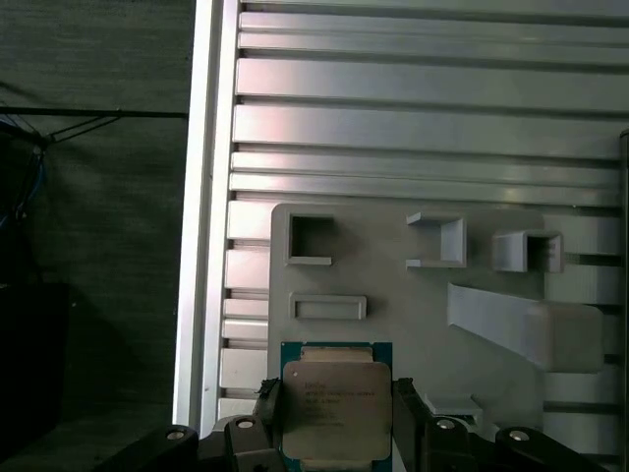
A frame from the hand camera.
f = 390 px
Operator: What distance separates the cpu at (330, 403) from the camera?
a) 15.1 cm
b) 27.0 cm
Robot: a
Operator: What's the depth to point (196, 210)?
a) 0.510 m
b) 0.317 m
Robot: b
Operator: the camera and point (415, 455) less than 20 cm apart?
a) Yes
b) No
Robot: a
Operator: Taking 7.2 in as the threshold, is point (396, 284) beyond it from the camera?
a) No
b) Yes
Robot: b
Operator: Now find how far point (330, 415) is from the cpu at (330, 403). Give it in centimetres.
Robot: 0.4 cm.
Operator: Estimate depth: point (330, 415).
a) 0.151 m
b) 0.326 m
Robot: a
